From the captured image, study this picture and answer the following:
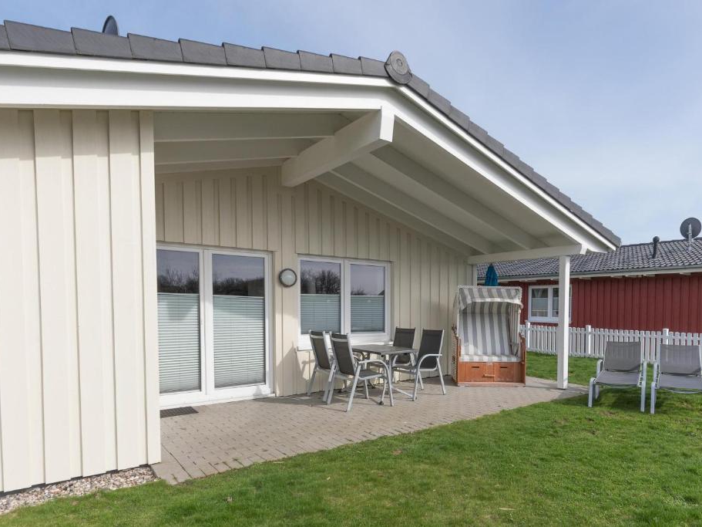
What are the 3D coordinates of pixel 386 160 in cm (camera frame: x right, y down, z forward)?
(46, -133, 584)

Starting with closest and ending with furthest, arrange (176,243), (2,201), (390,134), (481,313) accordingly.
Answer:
1. (2,201)
2. (390,134)
3. (176,243)
4. (481,313)

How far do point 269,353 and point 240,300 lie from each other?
0.92 metres

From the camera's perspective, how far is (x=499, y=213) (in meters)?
7.08

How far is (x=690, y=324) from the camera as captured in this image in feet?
39.5

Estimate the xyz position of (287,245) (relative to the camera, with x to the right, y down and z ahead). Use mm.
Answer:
(-954, -269, 6737)

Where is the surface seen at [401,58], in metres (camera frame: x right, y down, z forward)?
(0.51, -2.07, 4.54)

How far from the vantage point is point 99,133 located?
347 cm

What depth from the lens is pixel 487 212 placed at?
23.1 feet

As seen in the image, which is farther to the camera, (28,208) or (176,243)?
(176,243)

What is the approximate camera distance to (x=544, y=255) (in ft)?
24.7

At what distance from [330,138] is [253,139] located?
0.95 m

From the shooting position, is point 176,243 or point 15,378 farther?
point 176,243

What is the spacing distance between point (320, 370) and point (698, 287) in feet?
36.8

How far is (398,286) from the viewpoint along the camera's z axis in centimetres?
808

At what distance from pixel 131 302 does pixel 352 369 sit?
3.09 meters

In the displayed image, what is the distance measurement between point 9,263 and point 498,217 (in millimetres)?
6302

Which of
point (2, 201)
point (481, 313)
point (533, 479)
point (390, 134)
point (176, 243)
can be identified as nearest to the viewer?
point (2, 201)

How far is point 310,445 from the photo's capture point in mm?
4484

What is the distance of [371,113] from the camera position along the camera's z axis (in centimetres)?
458

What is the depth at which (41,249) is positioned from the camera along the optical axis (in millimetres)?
3233

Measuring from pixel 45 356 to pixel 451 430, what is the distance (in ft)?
13.0

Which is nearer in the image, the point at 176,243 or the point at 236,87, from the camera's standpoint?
the point at 236,87
